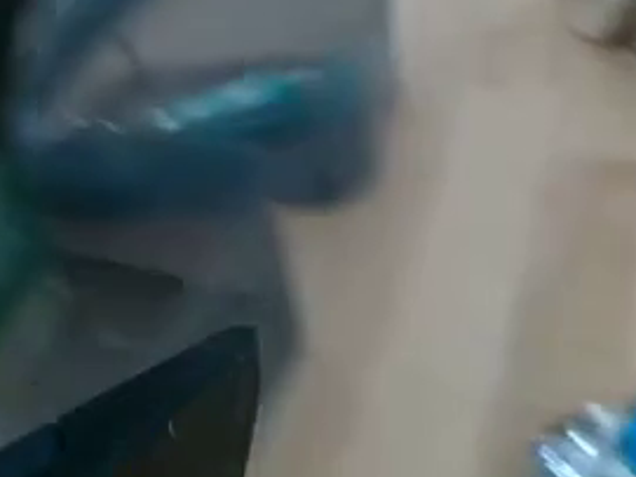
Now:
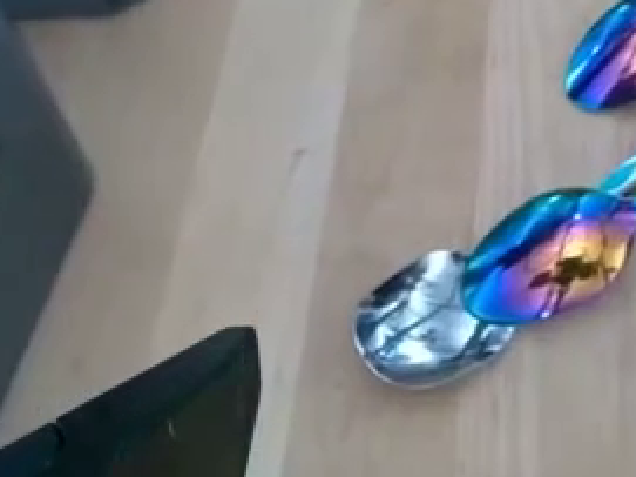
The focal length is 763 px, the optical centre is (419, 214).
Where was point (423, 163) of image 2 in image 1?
[587, 336]
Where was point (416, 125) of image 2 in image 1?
[581, 305]
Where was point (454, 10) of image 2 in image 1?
[613, 215]
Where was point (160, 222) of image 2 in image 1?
[357, 371]
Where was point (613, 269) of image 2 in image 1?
out of view
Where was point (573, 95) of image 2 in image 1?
out of view
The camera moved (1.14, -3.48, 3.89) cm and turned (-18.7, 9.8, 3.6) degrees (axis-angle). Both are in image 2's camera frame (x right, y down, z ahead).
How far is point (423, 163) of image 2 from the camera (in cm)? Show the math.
Same point in image 1: (587, 336)
Lens distortion: small
Corrected for the turn = (587, 336) rotated by (18.7, -9.8, -3.6) degrees = (452, 78)
Parallax in y = 78 - 163 = -85 px
Pixels from centre = 78 - 214 = -136 px
Depth = (focal length * move down - pixels from centre * move ahead) / parallax = (763 * (-3.48) - (-136) * 3.89) / (-85) = (-2655.24 - (-529.04)) / (-85) = -2126.2 / (-85) = 25.0 cm
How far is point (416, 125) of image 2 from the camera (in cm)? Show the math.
Same point in image 1: (581, 305)
Lens distortion: small
Corrected for the turn = (581, 305) rotated by (18.7, -9.8, -3.6) degrees = (446, 47)
Parallax in y = 47 - 125 = -78 px
Pixels from centre = 47 - 214 = -167 px
Depth = (focal length * move down - pixels from centre * move ahead) / parallax = (763 * (-3.48) - (-167) * 3.89) / (-78) = (-2655.24 - (-649.63)) / (-78) = -2005.61 / (-78) = 25.7 cm
